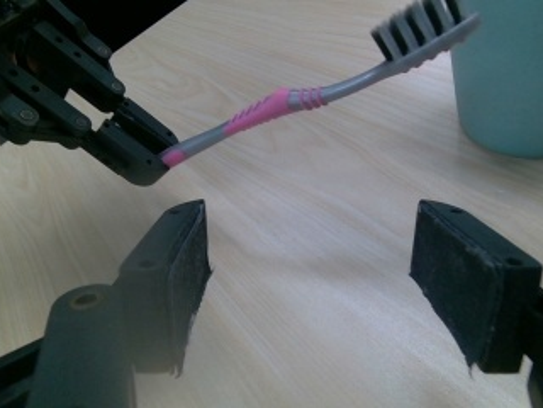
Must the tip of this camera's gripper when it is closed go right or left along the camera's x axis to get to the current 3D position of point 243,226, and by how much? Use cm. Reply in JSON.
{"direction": "left", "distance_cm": 2.8}

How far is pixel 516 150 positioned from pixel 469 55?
5.8cm

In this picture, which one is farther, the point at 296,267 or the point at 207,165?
the point at 207,165

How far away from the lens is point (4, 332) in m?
0.246

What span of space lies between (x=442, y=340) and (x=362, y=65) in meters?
0.214

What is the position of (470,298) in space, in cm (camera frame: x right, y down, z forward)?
(4.2, 2.0, 7.6)

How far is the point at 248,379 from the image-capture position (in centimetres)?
16.9

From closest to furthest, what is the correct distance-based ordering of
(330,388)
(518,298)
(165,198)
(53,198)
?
(518,298) → (330,388) → (165,198) → (53,198)

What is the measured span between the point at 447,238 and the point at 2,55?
194 millimetres

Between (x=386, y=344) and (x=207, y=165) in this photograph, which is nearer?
(x=386, y=344)

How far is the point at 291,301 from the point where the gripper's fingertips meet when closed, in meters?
0.084

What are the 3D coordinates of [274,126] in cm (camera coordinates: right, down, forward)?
(0.2, -5.8, 27.8)

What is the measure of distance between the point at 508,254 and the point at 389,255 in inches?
4.45

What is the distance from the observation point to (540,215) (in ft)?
0.549

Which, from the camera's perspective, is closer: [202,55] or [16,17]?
[16,17]

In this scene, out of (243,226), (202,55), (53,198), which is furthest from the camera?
(202,55)

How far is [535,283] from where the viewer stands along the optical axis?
6.6 centimetres

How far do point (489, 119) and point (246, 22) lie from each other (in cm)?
31.7

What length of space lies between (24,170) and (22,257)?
134 mm

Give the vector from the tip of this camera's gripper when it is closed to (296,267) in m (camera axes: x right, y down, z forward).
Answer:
(0.003, 0.025, 0.084)

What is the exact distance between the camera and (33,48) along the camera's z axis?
0.186 m

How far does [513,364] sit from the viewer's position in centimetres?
7.2

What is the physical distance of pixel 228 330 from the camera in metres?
0.188

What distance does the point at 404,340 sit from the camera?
0.156 m

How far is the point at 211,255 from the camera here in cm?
22.3

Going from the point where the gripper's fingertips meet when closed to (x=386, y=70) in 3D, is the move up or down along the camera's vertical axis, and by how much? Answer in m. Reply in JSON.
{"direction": "up", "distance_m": 0.056}

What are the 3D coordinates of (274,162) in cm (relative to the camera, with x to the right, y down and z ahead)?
(0.2, -2.9, 25.3)
